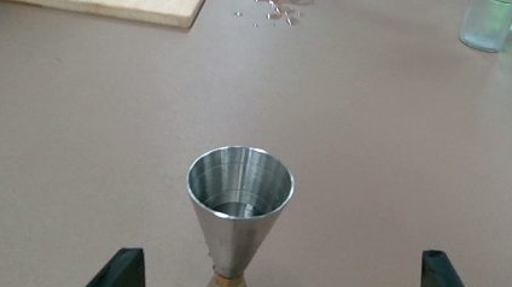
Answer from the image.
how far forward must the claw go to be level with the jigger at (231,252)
Roughly 0.039 m ahead of the tips.

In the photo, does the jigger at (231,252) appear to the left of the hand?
Yes

